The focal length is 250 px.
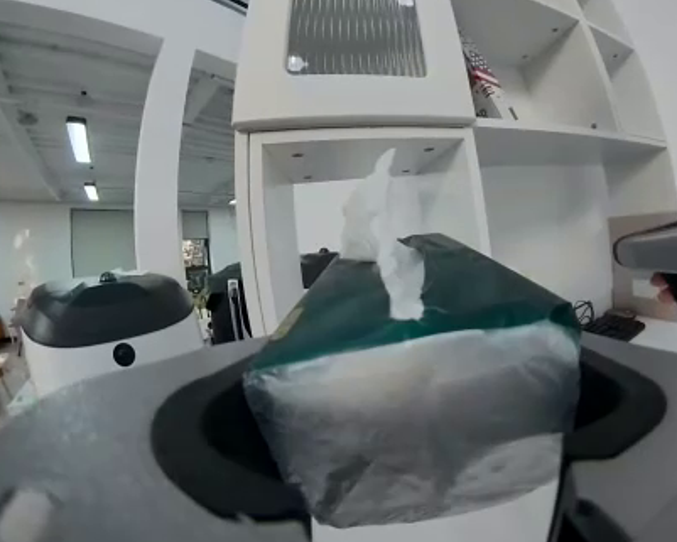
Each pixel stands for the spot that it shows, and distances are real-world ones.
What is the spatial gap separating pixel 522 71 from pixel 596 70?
253 mm

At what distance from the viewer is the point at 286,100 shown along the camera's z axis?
250 mm

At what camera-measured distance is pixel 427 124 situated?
0.266m

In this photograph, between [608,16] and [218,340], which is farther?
[218,340]

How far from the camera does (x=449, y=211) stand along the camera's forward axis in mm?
353

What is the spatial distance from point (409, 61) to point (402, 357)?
0.344m

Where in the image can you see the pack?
[411,377]

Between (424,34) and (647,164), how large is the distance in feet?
2.511

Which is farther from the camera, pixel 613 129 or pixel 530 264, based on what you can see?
pixel 530 264

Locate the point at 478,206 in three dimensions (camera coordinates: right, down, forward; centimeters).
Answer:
(17.5, -7.8, 28.2)

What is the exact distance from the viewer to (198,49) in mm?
1217

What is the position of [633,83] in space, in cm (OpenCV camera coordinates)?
(81.3, -50.0, 27.2)

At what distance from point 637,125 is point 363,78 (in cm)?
82.9

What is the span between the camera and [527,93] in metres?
0.466

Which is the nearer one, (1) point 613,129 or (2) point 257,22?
(2) point 257,22

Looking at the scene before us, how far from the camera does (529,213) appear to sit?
1.932 ft

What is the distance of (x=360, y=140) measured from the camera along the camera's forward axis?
27.9cm

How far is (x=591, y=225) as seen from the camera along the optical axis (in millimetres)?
552
